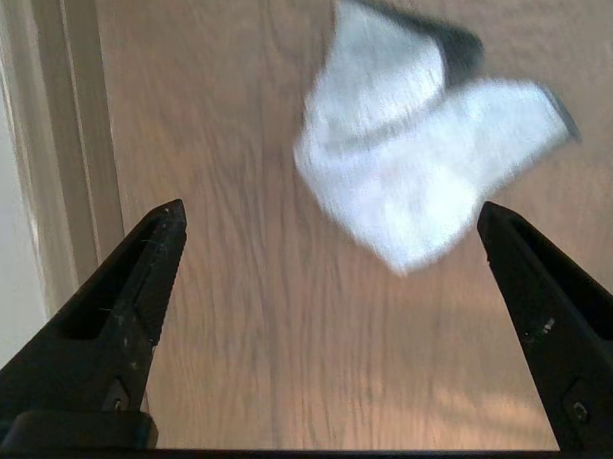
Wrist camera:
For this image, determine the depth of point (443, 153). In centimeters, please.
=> Around 23.5 cm.
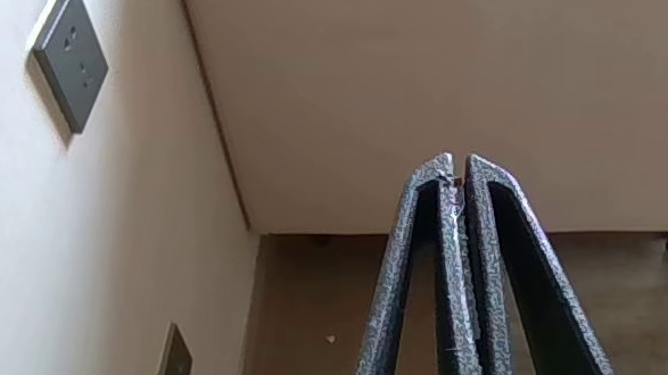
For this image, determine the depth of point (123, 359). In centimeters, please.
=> Around 68.8 cm.
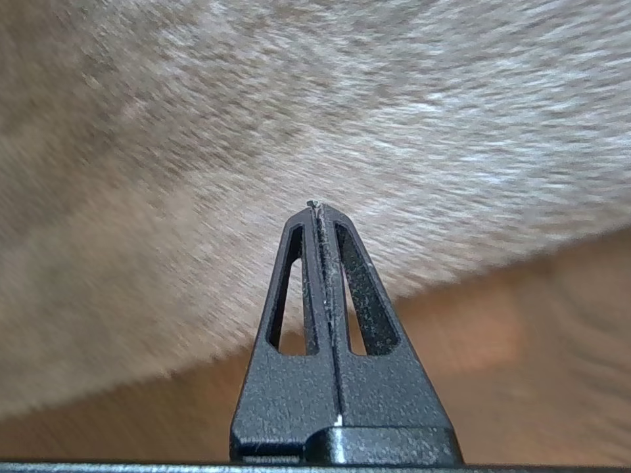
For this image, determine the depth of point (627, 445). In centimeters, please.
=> Around 25.7 cm.
